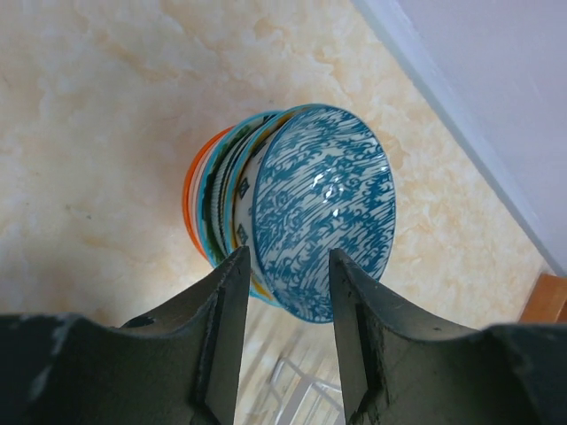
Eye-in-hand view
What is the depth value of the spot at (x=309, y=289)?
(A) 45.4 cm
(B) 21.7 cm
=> (B)
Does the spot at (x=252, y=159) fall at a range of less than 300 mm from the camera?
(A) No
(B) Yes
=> (B)
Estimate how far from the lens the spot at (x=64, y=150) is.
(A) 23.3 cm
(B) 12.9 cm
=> (A)
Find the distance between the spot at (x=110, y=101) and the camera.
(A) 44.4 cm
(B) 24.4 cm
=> (B)
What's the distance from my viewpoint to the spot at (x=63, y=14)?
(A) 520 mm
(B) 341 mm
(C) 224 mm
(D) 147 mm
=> (C)
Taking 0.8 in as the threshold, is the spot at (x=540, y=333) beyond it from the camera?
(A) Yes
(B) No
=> (A)
